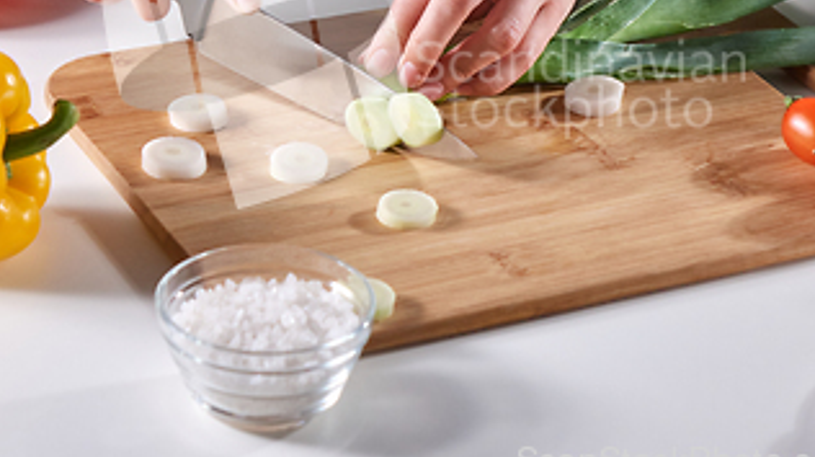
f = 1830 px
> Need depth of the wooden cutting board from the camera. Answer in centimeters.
79.0
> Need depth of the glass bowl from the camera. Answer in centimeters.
63.6
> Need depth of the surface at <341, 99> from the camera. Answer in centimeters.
83.6
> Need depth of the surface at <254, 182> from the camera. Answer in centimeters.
78.3
